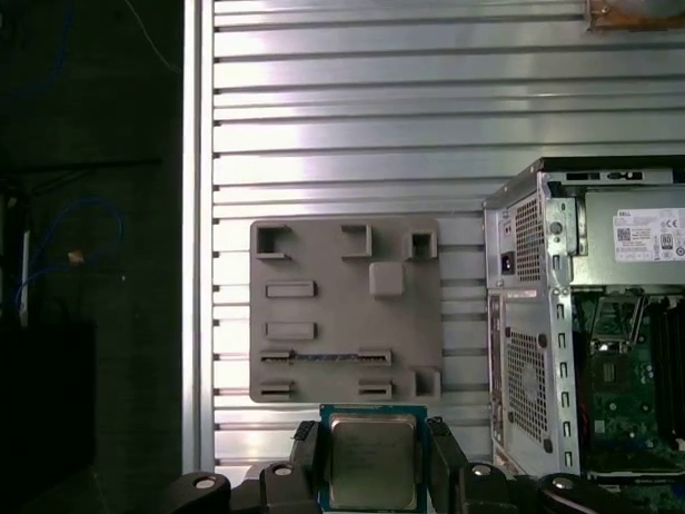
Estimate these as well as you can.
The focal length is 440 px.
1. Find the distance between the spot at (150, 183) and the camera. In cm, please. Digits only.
140.3
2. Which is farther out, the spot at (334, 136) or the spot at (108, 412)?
spot at (108, 412)
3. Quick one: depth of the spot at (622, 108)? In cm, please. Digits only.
52.0
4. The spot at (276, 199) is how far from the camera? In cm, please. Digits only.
52.5
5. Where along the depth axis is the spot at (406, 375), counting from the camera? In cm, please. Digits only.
48.9
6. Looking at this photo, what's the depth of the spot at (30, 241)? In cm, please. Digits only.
117.3
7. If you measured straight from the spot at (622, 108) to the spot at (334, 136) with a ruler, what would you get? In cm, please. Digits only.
34.7
